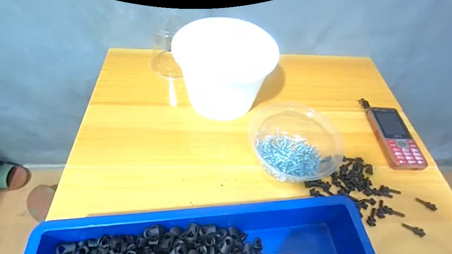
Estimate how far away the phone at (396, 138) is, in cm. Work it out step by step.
Edges: (376, 107), (411, 169)
Physical size parallel to the image plane ≈ 12.6 cm
Size in the image = √((411 − 376)² + (169 − 107)²) = 71 px
Focal length ≈ 270 px
Distance from the camera = focal length × physical size ÷ size in the image = 270 × 12.6 ÷ 71 = 47.9 cm
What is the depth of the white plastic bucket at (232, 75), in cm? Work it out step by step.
Edges: (170, 52), (279, 52)
Physical size parallel to the image plane ≈ 19.0 cm
Size in the image = 279 − 170 = 109 px
Distance from the camera = focal length × physical size ÷ size in the image = 270 × 19.0 ÷ 109 = 47.1 cm
